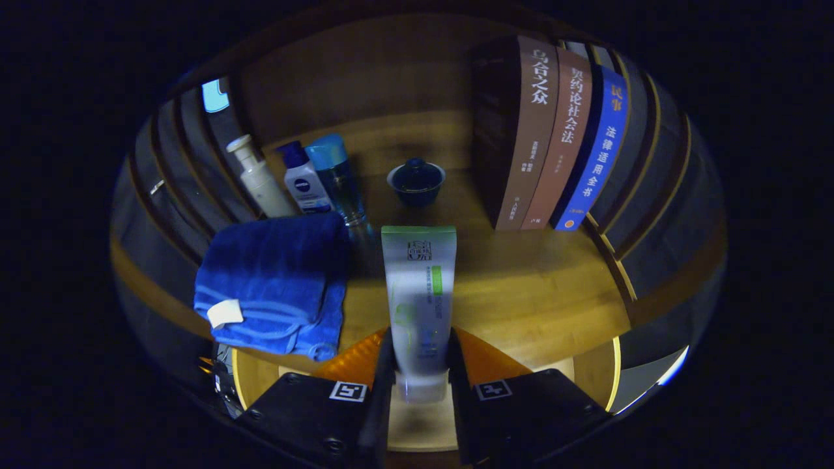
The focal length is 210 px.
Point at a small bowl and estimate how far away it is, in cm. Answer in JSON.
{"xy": [416, 182], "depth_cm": 27.1}
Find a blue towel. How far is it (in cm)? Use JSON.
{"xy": [273, 280], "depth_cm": 15.8}
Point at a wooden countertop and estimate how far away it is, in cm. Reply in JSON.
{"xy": [528, 286], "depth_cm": 20.2}
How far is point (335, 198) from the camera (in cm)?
23.5
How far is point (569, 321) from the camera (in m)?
0.167
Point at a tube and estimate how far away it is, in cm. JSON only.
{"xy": [419, 293], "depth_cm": 10.8}
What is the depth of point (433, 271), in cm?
10.7
